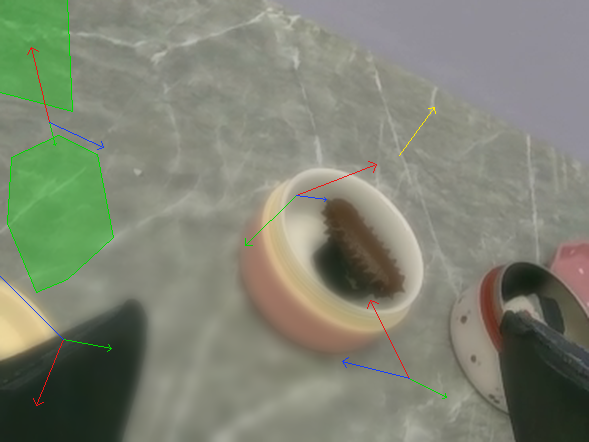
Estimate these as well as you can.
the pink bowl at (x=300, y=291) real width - 11.2 centimeters
